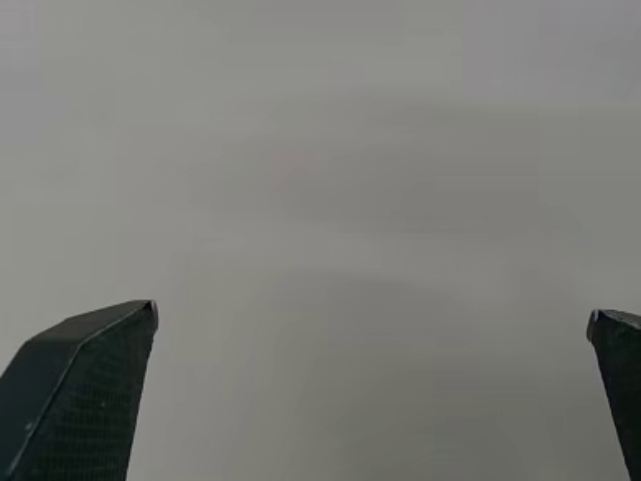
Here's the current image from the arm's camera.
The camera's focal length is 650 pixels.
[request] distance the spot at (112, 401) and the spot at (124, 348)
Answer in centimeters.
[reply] ~0.8cm
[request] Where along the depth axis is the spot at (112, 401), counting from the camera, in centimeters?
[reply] ~8.1cm
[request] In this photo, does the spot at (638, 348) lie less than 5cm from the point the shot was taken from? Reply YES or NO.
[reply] NO
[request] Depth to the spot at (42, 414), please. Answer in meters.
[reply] ~0.063m
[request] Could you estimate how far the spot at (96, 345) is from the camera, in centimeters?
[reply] ~7.6cm
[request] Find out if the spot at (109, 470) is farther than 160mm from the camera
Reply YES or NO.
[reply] NO
